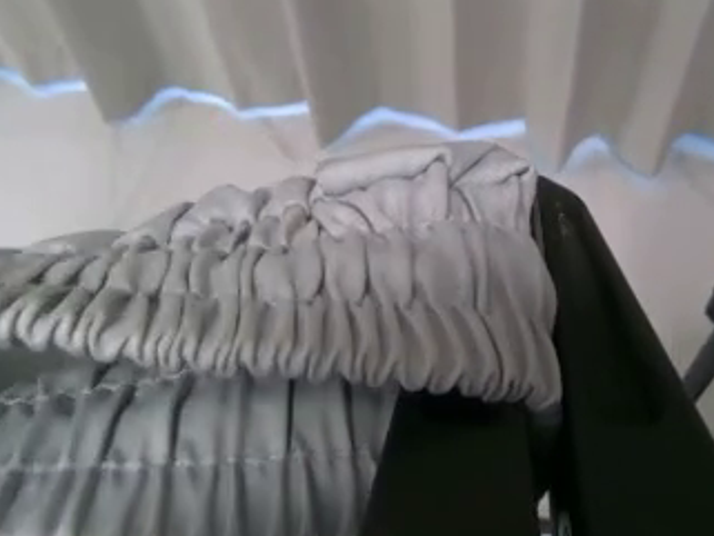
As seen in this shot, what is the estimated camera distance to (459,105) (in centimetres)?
126.6

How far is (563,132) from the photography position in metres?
1.179

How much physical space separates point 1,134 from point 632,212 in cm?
117.4

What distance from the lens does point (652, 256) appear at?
1148 millimetres

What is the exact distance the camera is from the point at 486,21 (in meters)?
1.110

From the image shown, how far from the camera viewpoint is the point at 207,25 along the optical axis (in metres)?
1.260

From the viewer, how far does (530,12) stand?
107.2 cm

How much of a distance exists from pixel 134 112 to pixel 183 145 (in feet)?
0.449

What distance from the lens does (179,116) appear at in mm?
1422

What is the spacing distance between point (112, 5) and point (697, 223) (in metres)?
1.067

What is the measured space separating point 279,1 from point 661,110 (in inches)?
25.55

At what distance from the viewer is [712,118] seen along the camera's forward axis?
1173 mm

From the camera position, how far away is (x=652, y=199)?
1.209 m

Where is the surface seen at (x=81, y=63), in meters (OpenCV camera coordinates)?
(-0.480, -0.362, 1.319)

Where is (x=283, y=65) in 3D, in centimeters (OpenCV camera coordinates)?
(-13.0, -36.6, 131.2)

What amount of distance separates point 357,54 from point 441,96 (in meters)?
0.166

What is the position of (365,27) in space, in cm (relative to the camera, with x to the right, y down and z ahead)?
(1.5, -39.8, 118.3)
